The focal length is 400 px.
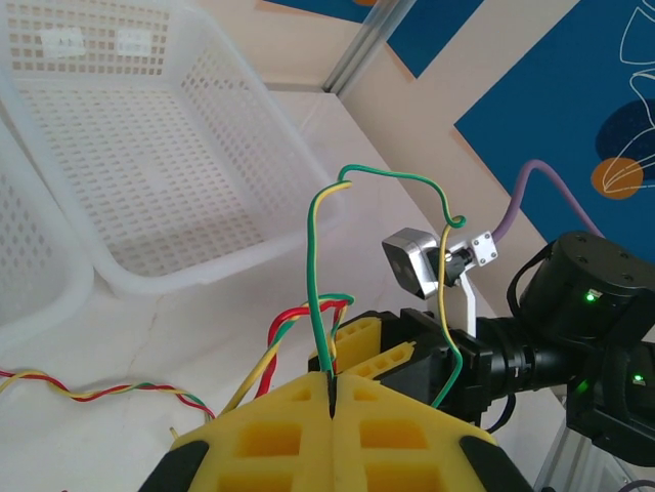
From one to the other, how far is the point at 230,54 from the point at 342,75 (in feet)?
1.191

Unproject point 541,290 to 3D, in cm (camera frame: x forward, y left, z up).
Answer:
(26.8, -14.3, -3.0)

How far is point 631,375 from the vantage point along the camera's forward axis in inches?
10.23

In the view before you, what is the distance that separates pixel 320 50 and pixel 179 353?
589 mm

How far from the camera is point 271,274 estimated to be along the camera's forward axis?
0.472 meters

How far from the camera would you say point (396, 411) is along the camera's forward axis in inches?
2.84

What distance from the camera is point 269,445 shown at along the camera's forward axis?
73 millimetres

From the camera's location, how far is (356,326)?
0.962 feet

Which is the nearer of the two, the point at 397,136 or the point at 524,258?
the point at 524,258

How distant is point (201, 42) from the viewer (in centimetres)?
50.2

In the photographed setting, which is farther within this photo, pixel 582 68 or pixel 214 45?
pixel 582 68

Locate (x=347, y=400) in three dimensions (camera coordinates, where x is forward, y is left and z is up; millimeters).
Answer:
(77, -4, -30)

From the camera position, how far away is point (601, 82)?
1.828ft

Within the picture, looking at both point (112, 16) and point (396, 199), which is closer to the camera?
point (112, 16)

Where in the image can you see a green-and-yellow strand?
(312,267)

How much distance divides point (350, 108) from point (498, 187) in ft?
1.125

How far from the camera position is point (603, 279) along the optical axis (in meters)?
0.238

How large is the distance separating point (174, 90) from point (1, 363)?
380 millimetres
